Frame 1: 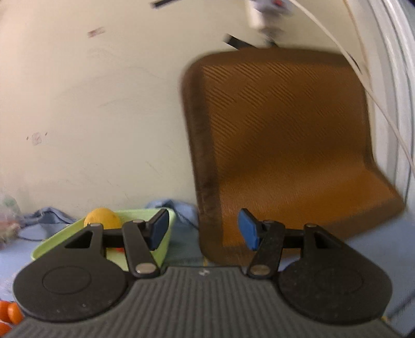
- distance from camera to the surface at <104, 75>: 28.4 cm
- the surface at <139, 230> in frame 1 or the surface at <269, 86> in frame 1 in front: The surface at <139, 230> in frame 1
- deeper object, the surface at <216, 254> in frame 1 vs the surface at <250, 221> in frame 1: The surface at <216, 254> in frame 1
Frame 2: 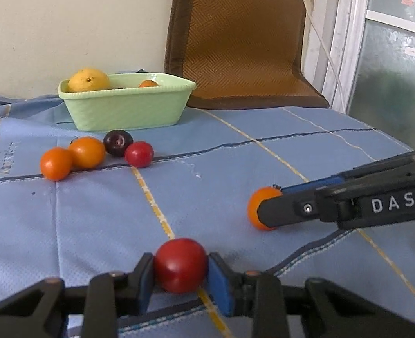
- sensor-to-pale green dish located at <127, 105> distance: 32.1 cm
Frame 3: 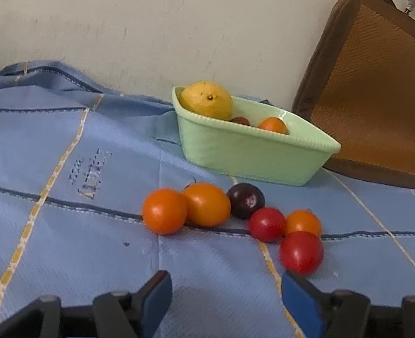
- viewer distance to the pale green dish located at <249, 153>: 29.3 cm
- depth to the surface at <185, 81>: 45.5 cm
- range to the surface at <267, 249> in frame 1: 6.9 cm
